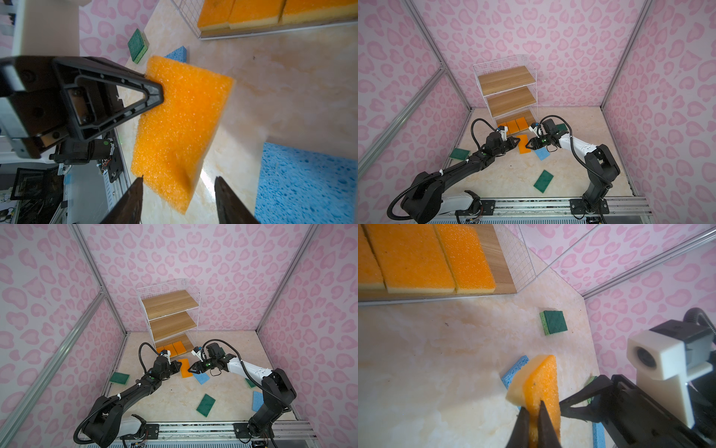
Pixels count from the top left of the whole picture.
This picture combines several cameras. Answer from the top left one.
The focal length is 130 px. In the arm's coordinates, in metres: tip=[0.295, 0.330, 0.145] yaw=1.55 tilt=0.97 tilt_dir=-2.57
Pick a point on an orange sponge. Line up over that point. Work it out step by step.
Orange sponge: at (182, 120)
Where the gripper would land: (185, 181)
Error right in the picture: about 0.009 m, ignoring height (the point only appears left of the landing spot because of the viewpoint)
Error up in the picture: about 0.044 m
Picture right, in the arm's axes = (cos(yaw), sin(yaw)) = (cos(1.55), sin(1.55)) = (0.021, 1.000)
Picture up, in the arm's axes = (-sin(yaw), cos(yaw)) = (-1.000, 0.021)
Move = error right * picture right + error up * picture up = 0.009 * (0.021, 1.000) + 0.044 * (-1.000, 0.021) = (-0.044, 0.010) m
Goal = tip + move = (0.295, 0.330) + (-0.044, 0.010) = (0.251, 0.340) m
Length of the move = sqrt((-0.044)^2 + 0.010^2) = 0.045 m
Lined up before the move (within 0.02 m)? 0.045 >= 0.02, so no
